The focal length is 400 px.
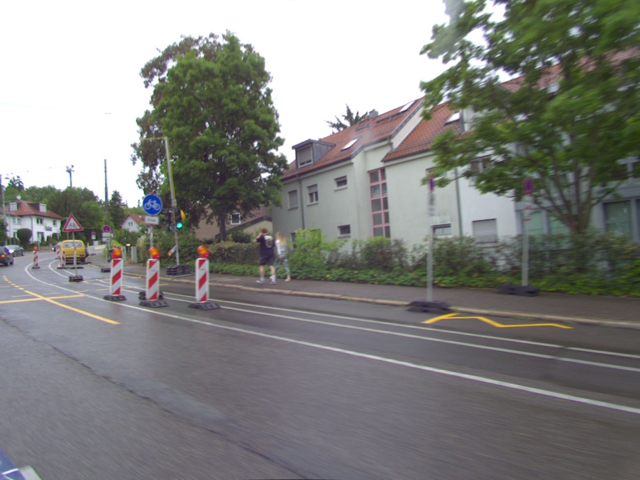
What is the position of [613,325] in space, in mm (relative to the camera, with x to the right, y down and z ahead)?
(4790, 1357, 6878)

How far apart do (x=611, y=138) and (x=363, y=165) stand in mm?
13678

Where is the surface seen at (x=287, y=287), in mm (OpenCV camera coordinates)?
(-1035, 1470, 12649)

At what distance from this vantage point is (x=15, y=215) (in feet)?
232

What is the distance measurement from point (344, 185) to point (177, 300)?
13808 millimetres

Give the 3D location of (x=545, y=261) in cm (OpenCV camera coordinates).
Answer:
(536, 49, 993)

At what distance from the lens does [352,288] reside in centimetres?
1166

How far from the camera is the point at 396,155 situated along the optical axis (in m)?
20.6

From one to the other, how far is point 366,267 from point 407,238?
24.9ft

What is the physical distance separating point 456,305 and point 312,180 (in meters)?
16.8

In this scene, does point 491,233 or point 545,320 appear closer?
point 545,320

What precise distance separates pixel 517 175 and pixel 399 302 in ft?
15.2

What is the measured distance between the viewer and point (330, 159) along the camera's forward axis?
23810 mm

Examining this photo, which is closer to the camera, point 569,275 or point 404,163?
point 569,275

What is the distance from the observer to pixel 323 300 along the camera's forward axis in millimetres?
10766

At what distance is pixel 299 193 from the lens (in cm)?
2552

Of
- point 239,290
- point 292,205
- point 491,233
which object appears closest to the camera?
point 239,290

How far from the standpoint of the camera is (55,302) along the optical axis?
35.9 ft

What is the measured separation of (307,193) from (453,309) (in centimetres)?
1741

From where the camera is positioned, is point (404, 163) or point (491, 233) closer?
point (491, 233)

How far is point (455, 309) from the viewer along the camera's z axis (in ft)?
27.7

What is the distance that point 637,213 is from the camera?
545 inches

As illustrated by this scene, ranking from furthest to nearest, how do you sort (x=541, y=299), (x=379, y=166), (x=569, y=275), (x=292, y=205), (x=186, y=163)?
(x=292, y=205), (x=379, y=166), (x=186, y=163), (x=569, y=275), (x=541, y=299)
